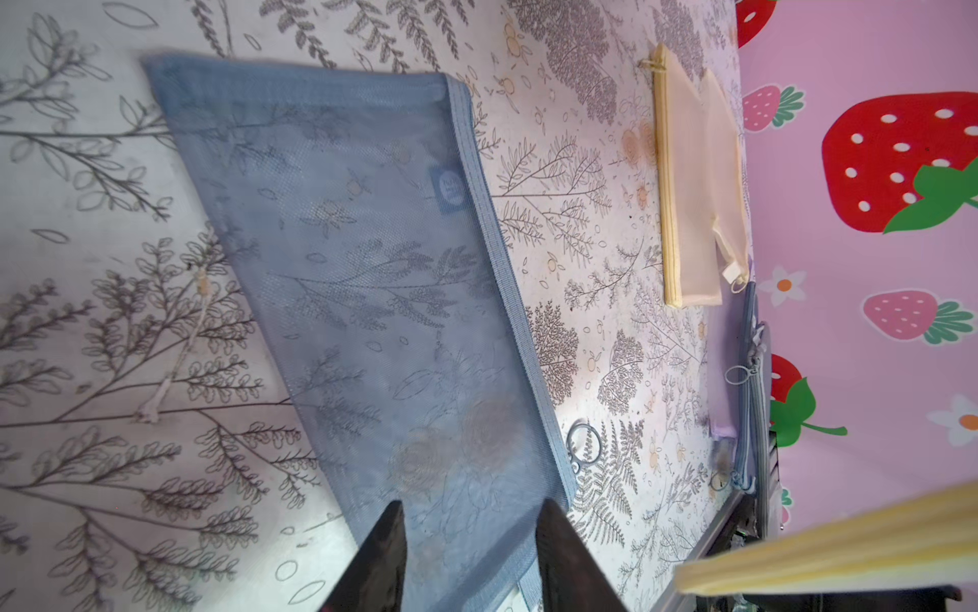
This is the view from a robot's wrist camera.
- So how long's the blue pouch at (334,167)? (Unit: cm) Return JSON.
- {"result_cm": 23.3}
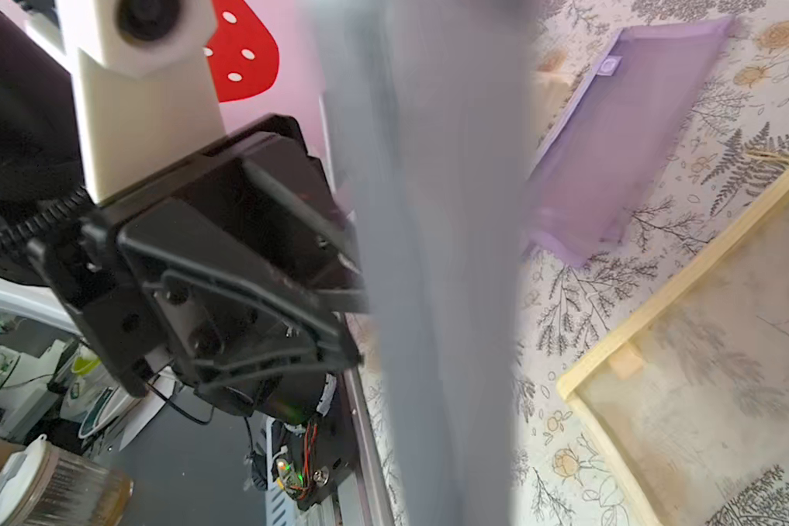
- So how long's the purple pencil pouch? (Unit: cm) Return JSON.
- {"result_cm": 22.5}
